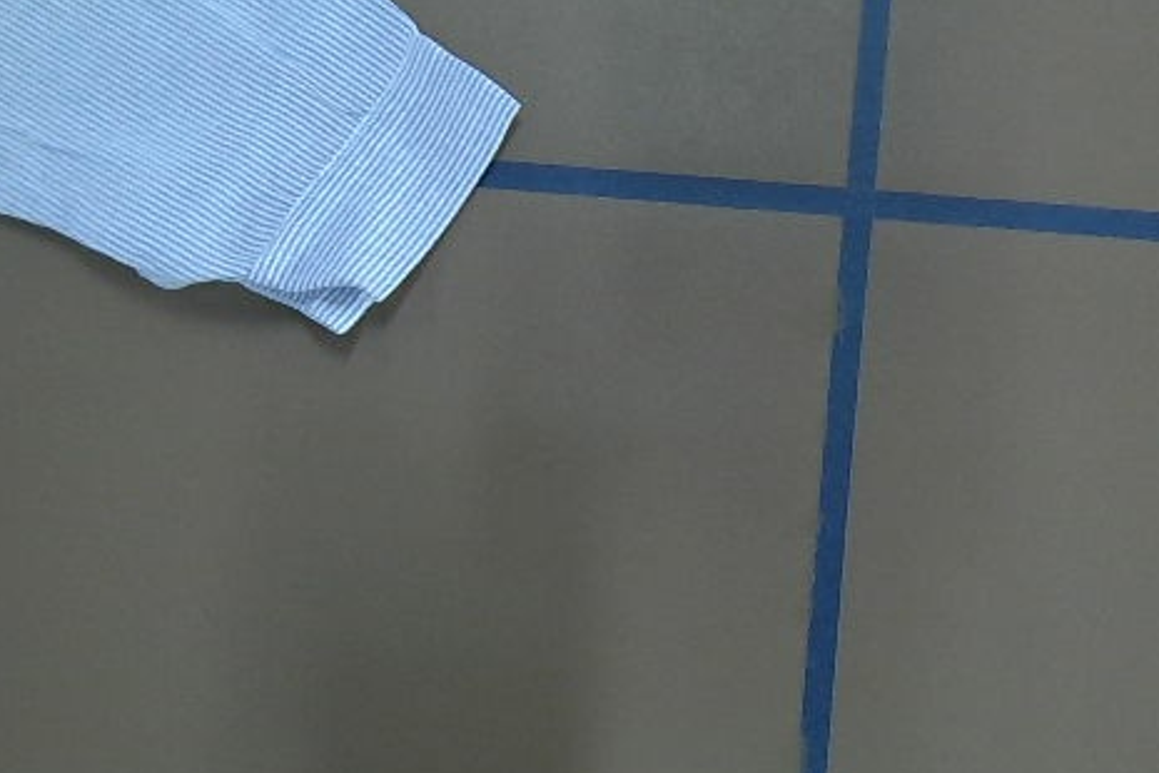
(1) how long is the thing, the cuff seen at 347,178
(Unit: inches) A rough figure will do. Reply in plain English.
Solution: Along its longest axis, the cuff seen at 347,178 measures 4in.
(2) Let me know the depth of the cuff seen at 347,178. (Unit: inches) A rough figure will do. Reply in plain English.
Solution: The camera is separated from the cuff seen at 347,178 by 16in.
